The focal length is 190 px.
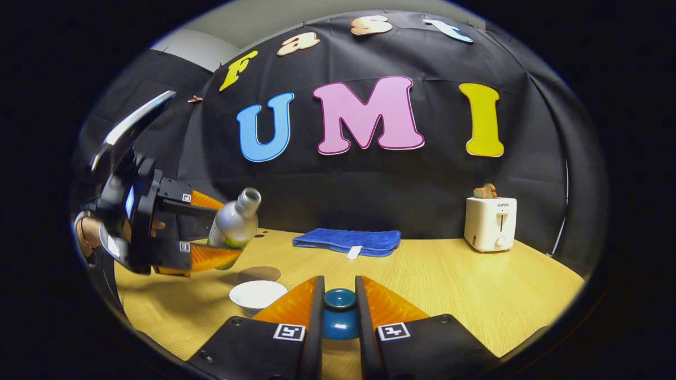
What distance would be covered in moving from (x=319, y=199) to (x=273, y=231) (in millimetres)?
350

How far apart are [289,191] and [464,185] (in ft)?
2.249

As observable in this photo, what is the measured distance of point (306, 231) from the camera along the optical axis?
77.5cm

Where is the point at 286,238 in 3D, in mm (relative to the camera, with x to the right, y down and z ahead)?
(-218, 230, 722)

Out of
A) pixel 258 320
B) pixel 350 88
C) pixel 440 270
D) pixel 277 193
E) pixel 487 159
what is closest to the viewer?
pixel 258 320

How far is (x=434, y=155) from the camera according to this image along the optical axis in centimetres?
50.7

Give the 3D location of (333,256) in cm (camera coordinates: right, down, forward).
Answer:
(-1.4, 21.9, 49.6)

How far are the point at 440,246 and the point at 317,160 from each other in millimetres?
567

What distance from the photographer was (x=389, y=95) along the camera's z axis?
531mm

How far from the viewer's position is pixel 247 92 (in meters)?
0.844

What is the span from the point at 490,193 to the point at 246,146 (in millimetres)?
1063

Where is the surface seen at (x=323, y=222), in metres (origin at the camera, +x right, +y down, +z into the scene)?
(-0.062, 0.154, 0.733)

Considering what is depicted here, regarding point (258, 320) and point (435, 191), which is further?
point (435, 191)

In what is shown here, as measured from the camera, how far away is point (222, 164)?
37.60 inches

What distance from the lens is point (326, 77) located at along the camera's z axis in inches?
25.25

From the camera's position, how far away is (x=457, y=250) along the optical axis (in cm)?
40.8

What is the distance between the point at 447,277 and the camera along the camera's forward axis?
278mm

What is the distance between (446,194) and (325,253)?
44.2 cm

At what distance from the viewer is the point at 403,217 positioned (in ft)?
1.954

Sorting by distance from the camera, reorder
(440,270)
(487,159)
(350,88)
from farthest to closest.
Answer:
(350,88) > (487,159) > (440,270)

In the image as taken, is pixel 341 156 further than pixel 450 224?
Yes

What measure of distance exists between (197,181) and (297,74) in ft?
3.164

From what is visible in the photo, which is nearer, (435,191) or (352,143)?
(435,191)
